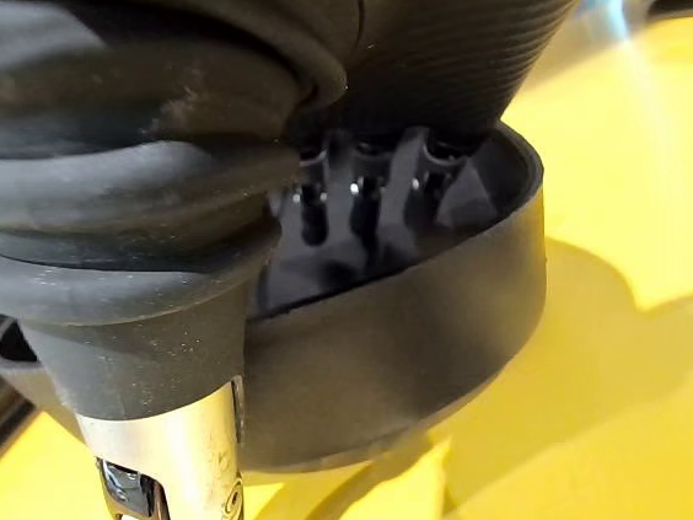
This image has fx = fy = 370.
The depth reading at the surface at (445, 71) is 7.5 cm.
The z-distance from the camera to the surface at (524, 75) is 8.3 cm.
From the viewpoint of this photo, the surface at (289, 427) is 8.9 cm away.
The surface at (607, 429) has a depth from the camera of 8.0 cm.
